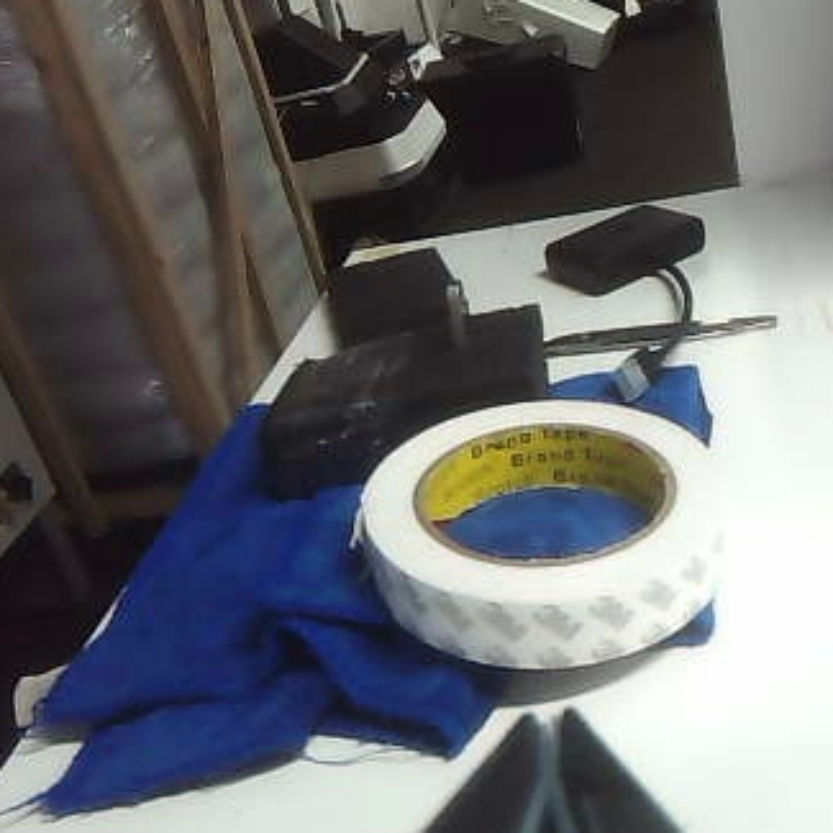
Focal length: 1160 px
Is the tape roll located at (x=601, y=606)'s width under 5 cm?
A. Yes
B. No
B. No
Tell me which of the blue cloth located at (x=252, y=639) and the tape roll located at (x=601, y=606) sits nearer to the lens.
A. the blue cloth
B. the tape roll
B. the tape roll
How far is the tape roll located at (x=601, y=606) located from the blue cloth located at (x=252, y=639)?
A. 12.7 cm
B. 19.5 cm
A. 12.7 cm
